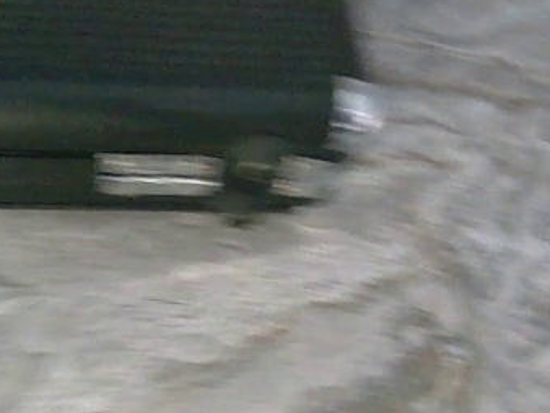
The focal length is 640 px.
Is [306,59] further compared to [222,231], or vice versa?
[222,231]

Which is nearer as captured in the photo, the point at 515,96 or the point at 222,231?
the point at 222,231

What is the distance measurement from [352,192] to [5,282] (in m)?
0.135

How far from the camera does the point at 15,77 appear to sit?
169 mm

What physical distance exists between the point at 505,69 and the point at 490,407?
0.161 m

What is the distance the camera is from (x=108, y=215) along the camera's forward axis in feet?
0.742

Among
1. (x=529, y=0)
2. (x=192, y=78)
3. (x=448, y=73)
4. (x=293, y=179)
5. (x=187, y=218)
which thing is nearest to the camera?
(x=192, y=78)

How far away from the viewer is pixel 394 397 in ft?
0.727

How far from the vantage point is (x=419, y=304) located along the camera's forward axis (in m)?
0.242

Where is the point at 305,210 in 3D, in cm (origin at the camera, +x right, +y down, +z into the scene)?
(1.1, 0.2, 24.8)

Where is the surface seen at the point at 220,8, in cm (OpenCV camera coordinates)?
(-1.7, -5.9, 19.4)

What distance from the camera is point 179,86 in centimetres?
18.1

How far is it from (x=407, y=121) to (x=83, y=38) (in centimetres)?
15.2

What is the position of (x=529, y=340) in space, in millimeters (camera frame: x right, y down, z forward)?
(95, 51, 247)

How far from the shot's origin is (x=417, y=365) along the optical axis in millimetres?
230

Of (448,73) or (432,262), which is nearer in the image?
(432,262)

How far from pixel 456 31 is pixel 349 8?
124 mm

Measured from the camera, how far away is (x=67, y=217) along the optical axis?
0.726 ft

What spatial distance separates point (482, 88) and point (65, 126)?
20.0cm

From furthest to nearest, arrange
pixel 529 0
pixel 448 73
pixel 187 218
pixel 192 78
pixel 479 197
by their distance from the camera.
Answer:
pixel 529 0
pixel 448 73
pixel 479 197
pixel 187 218
pixel 192 78

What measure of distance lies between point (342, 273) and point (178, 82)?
9.9 centimetres

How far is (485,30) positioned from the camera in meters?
0.322

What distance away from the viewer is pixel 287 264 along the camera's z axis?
235 mm
